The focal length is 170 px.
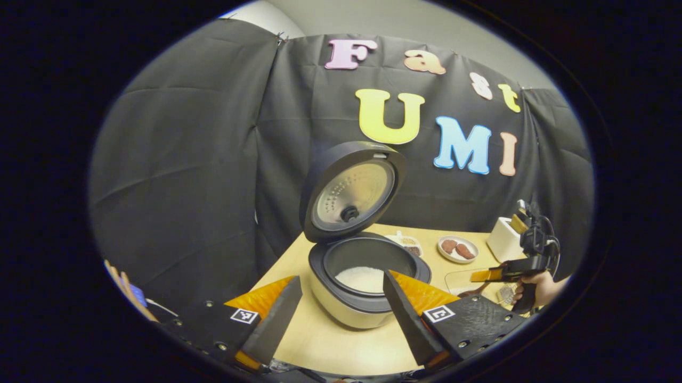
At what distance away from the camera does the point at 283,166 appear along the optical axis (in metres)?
0.869

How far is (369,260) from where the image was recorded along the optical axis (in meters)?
0.446

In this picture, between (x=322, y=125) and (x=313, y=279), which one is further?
(x=322, y=125)

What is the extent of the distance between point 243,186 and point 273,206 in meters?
0.231

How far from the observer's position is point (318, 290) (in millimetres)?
309

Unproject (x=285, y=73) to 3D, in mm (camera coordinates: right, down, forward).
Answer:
(-329, -812, 698)

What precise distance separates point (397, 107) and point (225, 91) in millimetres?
878

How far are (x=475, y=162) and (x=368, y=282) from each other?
0.899m

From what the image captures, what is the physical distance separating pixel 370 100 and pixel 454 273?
94.7 centimetres

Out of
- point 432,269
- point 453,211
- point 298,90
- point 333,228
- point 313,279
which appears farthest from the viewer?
point 453,211

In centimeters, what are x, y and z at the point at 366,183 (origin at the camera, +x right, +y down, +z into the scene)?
(5.3, -3.0, 36.6)

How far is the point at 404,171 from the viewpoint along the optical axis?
1.206ft

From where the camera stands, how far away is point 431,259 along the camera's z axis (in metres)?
0.568

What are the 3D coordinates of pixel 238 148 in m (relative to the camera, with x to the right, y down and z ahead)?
(-0.524, -0.275, 0.716)

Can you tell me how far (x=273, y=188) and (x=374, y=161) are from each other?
2.468ft

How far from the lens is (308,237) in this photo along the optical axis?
35.2 cm

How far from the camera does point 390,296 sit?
110 millimetres

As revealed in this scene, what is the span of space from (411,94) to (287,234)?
115.6 centimetres

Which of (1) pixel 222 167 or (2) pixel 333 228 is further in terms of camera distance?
(1) pixel 222 167

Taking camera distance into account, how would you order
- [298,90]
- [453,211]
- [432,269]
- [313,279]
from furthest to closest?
[453,211], [298,90], [432,269], [313,279]

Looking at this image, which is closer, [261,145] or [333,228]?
[333,228]

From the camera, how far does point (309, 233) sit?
342 mm

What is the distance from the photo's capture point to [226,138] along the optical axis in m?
0.635
